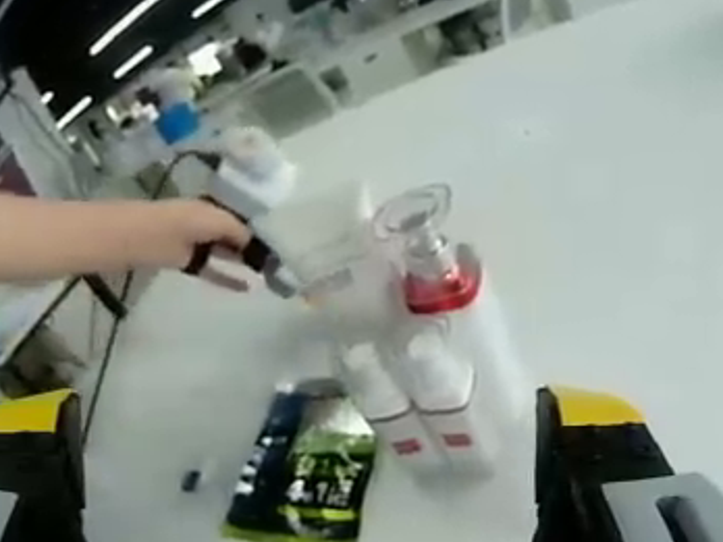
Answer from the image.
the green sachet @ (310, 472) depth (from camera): 30.5 centimeters.
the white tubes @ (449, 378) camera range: 20.0 centimeters.
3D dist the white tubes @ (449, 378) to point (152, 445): 35.6 centimeters.
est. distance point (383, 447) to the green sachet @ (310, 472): 5.7 centimeters.
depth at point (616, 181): 39.5 centimeters.
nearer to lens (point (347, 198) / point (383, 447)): Point (347, 198).
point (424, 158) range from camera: 67.3 centimeters.
